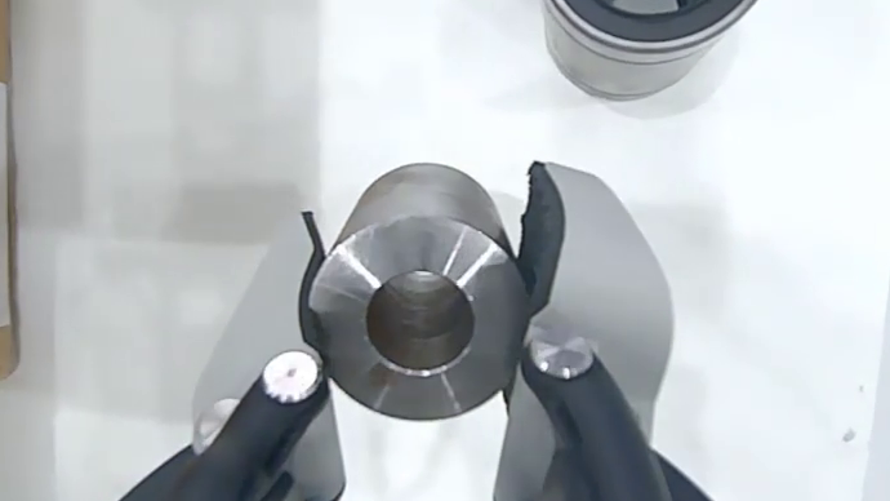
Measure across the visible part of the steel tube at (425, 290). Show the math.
Real size ≈ 3.3 cm
Edges: (320, 321), (514, 266)
Size in the image = √((514 − 320)² + (321 − 266)²) = 202 px
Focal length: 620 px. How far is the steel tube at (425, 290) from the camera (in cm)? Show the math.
Depth = focal length × real size ÷ size in the image = 620 × 3.3 ÷ 202 = 10.1 cm
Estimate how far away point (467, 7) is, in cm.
20.9
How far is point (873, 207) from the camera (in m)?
0.182
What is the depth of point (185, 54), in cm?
23.5
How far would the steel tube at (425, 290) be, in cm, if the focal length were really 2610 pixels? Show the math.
Depth = focal length × real size ÷ size in the image = 2610 × 3.3 ÷ 202 = 42.6 cm
